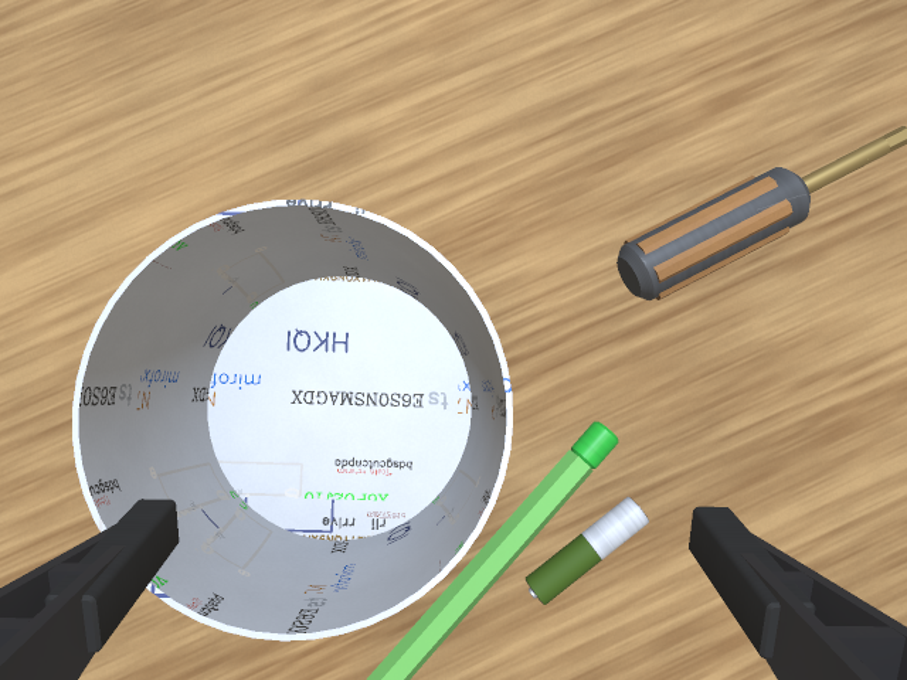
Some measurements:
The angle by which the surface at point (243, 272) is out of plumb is 5°.
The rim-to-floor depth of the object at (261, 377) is 6.8 centimetres.
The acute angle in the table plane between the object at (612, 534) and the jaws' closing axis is 38°.
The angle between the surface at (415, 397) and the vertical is 90°.
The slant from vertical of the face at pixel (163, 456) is 4°.
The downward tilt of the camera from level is 86°.
